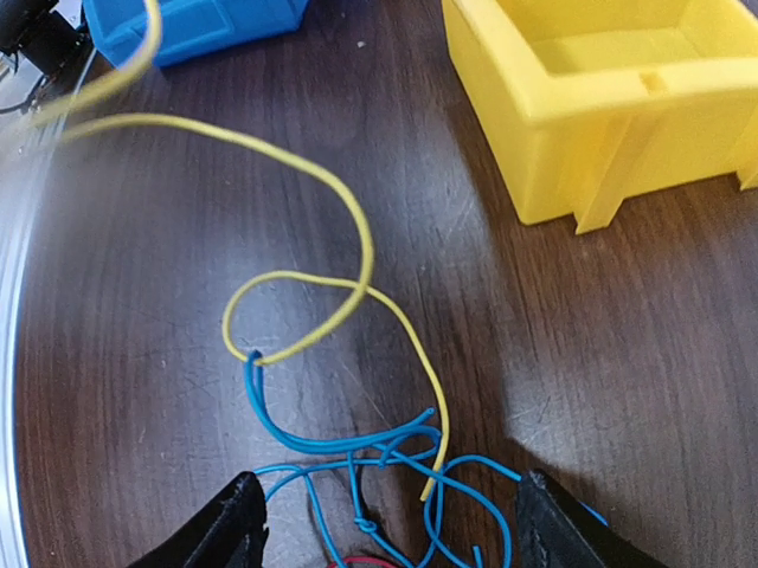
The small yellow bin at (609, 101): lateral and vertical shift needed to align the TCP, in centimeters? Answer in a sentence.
For the TCP to aim directly at the small yellow bin at (609, 101), the required in-plane correction is 4.7 centimeters to the right and 9.4 centimeters up.
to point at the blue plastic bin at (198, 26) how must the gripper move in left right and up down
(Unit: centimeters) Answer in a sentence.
Centering the claw on the blue plastic bin at (198, 26) means moving it 11.9 centimeters to the left and 15.4 centimeters up.
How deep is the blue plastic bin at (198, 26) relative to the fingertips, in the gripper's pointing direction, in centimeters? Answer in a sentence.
The blue plastic bin at (198, 26) lies ahead of the gripper tips, along the gripper axis, by 18.2 centimeters.
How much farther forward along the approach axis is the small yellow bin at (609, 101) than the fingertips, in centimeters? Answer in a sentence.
The fingertips would come level with the small yellow bin at (609, 101) after a forward move of 1.9 centimeters.
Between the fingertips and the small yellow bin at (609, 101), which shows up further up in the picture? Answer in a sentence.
The small yellow bin at (609, 101) is further up in the picture.
